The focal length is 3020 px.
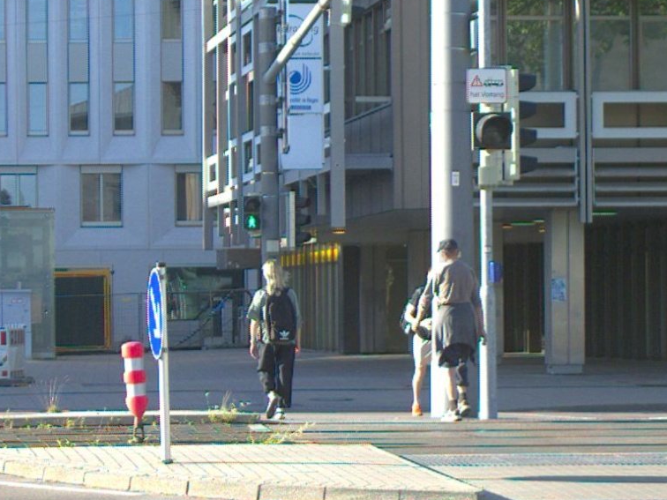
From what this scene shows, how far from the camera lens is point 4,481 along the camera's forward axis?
19607 mm

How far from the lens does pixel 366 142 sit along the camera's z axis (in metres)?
56.3

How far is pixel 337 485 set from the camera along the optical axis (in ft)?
60.6

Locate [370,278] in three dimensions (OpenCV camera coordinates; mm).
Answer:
(947, 741, 79311)

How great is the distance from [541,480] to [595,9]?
37281 mm

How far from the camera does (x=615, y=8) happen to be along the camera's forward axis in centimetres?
5515

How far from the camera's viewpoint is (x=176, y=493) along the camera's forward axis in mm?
19029

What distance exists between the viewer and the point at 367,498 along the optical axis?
60.2ft

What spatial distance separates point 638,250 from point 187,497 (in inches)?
1989

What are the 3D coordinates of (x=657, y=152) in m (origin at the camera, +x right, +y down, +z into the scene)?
(5.86, -1.75, 55.35)

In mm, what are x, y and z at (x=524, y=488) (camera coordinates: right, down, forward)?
(1194, 1484, 19029)

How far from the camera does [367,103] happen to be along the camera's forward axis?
56272 mm

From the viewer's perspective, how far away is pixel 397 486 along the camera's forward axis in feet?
59.9

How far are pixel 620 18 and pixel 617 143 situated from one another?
2233 mm

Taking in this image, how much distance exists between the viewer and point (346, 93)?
56.2 meters
